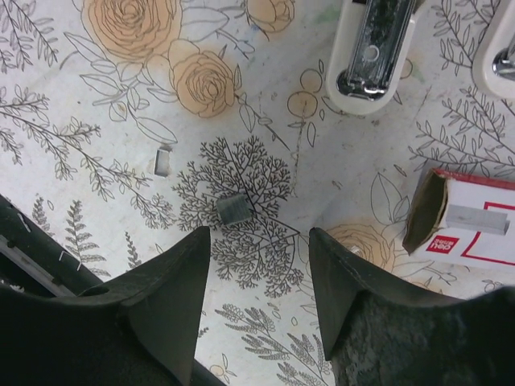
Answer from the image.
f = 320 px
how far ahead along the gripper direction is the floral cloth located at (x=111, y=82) 4 cm more.
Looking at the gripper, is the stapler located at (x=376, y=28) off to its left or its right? Confirmed: right.
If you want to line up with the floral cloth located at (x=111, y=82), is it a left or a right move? left
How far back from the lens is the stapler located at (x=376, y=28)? The stapler located at (x=376, y=28) sits about 11 cm away.
